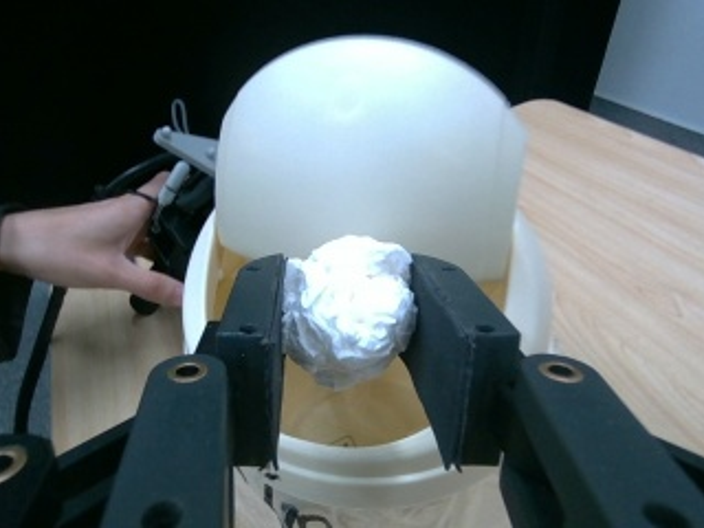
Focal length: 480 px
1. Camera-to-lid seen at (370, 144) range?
12.5 centimetres
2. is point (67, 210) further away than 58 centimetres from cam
No
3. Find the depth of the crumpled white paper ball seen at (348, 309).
8.9 centimetres
